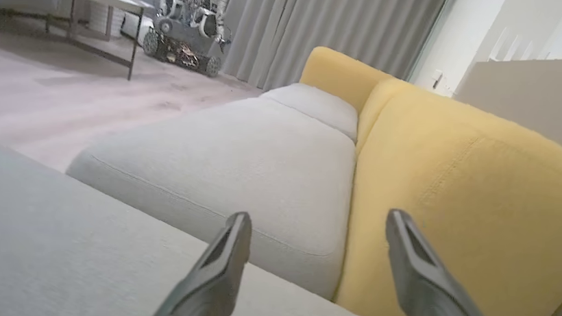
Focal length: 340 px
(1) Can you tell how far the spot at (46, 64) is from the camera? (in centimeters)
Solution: 206.0 centimeters.
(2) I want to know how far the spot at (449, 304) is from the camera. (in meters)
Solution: 0.066 meters.
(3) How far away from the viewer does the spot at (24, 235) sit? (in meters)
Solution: 0.365 meters.
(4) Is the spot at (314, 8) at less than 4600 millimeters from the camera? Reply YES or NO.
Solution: YES.
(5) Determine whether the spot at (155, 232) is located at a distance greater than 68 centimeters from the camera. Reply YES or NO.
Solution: NO.
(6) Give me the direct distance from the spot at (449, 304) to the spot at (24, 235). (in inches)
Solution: 16.8 inches.
